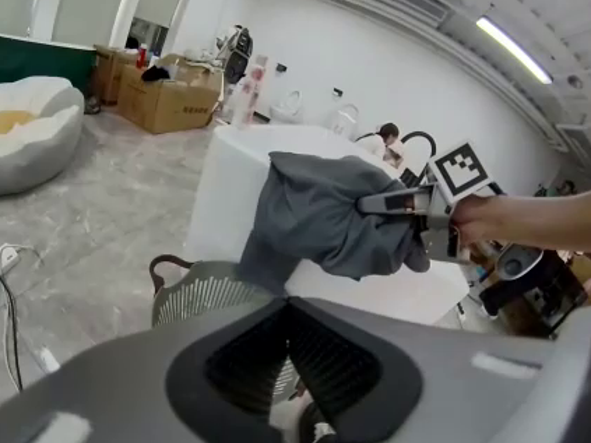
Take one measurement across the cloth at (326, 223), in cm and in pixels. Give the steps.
Actual size ≈ 20.4 cm
Edge pixels: (316, 157), (335, 274)
Size in the image = √((335 − 316)² + (274 − 157)²) = 119 px
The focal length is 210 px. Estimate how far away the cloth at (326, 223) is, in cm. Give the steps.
Distance from the camera = focal length × actual size / size in the image = 210 × 20.4 / 119 = 36.0 cm
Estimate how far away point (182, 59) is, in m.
1.587
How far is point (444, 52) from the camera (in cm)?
239.5
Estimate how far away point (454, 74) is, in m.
2.539
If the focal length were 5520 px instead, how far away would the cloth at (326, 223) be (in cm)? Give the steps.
Distance from the camera = focal length × actual size / size in the image = 5520 × 20.4 / 119 = 946.3 cm
